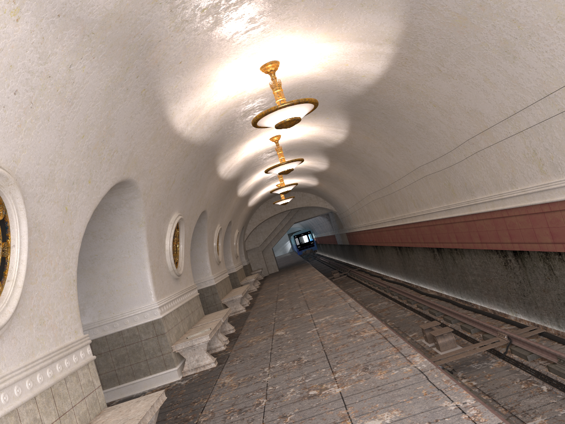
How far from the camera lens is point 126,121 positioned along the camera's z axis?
17.5 feet

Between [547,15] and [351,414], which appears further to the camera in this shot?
[547,15]

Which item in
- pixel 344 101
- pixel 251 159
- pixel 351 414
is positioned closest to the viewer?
pixel 351 414

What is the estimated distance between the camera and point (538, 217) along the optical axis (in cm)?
673

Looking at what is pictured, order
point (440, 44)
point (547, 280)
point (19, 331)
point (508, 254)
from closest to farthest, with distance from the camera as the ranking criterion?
1. point (19, 331)
2. point (440, 44)
3. point (547, 280)
4. point (508, 254)

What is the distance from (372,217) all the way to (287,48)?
12.2m

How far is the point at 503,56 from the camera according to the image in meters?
5.48

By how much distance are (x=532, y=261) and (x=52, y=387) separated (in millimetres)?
6727

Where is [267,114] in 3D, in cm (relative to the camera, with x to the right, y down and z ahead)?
(-21, -133, 666)

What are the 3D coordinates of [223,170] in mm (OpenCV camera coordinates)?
(-1417, -982, 11686)

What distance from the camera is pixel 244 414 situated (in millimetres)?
4868

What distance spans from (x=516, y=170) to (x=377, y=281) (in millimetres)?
11207

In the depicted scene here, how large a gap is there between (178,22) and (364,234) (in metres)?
17.3

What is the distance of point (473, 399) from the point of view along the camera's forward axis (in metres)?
3.57

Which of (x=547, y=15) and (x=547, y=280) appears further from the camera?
(x=547, y=280)

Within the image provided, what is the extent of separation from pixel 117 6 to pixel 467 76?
14.6ft

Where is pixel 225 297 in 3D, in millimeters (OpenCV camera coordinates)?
(-1626, 2444, 13936)

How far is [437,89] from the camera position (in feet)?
23.5

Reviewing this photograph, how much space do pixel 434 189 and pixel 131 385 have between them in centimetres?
699

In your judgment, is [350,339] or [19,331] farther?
[350,339]

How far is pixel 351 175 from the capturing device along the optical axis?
16295 mm

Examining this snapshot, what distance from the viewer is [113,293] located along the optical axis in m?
7.53

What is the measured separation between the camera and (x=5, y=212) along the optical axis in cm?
359
